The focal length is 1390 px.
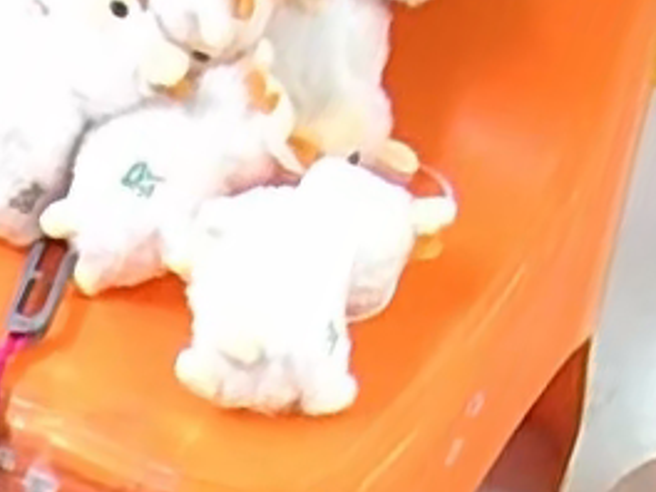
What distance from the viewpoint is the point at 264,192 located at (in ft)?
1.858

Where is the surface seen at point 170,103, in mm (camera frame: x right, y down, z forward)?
(-69, -62, 610)

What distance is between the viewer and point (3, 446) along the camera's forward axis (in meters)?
0.529

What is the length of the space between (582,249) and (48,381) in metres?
0.253

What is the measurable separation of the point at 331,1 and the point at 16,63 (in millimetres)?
143

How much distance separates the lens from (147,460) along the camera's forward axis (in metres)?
0.521

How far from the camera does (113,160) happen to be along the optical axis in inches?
23.15

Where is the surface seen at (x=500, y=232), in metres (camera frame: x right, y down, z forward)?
(0.076, -0.006, 0.653)

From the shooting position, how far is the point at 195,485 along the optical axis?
515 millimetres

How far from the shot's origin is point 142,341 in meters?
0.573

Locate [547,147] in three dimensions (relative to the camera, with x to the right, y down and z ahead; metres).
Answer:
(0.096, -0.043, 0.655)

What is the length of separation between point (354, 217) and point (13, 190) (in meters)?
0.156

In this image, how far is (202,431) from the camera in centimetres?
53.1

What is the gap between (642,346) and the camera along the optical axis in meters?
1.018

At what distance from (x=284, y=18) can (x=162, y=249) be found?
12.9cm

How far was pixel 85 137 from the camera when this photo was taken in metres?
0.591

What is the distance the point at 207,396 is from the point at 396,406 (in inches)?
3.03
